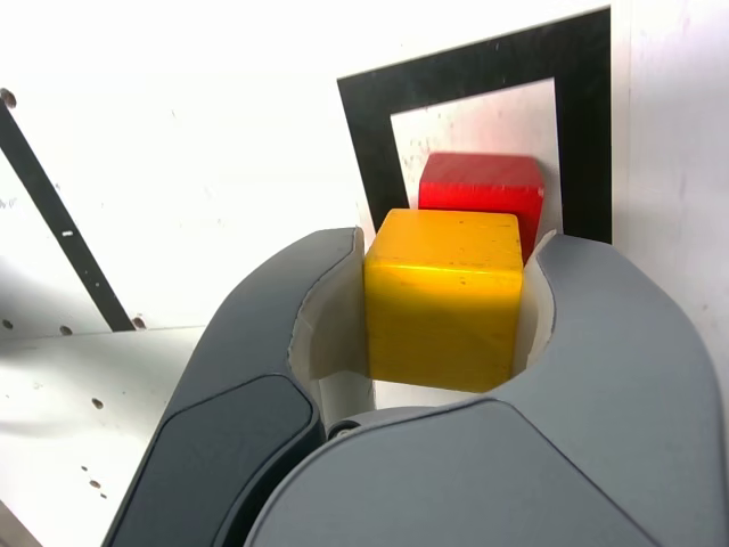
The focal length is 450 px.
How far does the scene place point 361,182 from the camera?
0.20m

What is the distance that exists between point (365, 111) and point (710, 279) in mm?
156

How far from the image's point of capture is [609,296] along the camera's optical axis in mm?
79

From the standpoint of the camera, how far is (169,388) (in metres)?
0.30

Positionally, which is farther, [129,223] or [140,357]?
[140,357]

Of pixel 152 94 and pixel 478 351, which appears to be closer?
pixel 478 351

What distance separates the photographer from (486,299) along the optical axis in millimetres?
105

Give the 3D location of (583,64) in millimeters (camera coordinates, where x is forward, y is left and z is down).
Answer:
(154, -78, -73)

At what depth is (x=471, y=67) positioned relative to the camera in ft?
0.53

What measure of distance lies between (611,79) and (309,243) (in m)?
0.12

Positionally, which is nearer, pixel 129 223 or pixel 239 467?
pixel 239 467

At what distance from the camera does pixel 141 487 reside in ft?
0.20

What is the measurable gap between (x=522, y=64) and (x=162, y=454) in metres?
0.16

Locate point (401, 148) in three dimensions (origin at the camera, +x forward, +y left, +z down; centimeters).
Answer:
(18.4, -1.7, -5.2)

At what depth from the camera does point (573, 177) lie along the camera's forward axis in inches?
6.79

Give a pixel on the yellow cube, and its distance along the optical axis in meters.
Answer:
[443,300], 0.108 meters

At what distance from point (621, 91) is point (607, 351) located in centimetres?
12.7

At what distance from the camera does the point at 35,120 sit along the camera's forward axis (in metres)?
0.22
